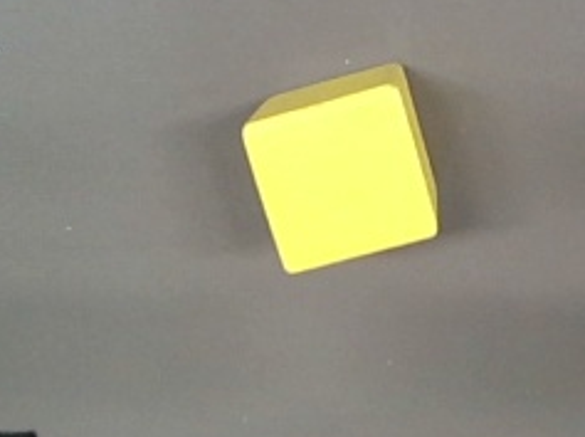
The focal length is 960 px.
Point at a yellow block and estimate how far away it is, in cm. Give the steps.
Position in the image: (334, 149)
Edges: (259, 191), (423, 147)
Apparent span = √((423 - 259)² + (191 - 147)²) = 170 px
Physical span ≈ 5.1 cm
Depth = focal length · physical span / apparent span = 960 · 5.1 / 170 = 28.8 cm
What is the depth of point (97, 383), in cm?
34.9
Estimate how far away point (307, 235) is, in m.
0.290
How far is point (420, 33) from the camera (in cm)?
32.3
